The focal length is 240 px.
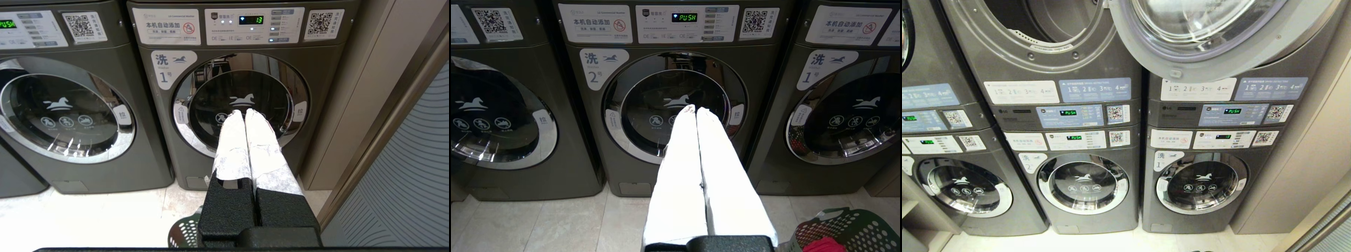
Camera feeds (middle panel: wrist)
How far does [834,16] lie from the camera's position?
68.7 cm

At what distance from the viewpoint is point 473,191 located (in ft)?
4.022

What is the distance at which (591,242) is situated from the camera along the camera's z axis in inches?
45.29

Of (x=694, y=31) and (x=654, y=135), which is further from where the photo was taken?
(x=654, y=135)

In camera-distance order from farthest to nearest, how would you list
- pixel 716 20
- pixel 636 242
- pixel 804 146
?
pixel 636 242, pixel 804 146, pixel 716 20

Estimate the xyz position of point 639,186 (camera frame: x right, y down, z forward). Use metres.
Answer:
(-0.184, 0.313, 1.249)

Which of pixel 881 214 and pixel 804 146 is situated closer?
pixel 804 146

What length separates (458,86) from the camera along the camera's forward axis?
0.808 m

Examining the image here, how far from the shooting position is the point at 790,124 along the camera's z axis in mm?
972

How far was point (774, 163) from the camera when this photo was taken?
1.147 metres

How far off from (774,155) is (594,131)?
799mm

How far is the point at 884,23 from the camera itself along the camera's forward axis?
2.282ft

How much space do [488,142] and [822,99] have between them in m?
1.303

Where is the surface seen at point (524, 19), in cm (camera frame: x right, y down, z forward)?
(-41.8, -29.6, 67.6)

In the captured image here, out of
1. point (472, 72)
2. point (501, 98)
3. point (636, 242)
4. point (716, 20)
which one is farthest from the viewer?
point (636, 242)

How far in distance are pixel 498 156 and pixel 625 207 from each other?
634mm

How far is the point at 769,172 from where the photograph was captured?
1195 mm

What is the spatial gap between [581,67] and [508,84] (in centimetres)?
26.3

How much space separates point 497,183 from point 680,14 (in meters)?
1.171

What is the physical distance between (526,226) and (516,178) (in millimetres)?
262

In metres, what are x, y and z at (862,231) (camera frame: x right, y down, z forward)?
(0.752, 0.429, 0.973)

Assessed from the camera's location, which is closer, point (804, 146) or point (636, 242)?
point (804, 146)

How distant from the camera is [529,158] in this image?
104.4 cm
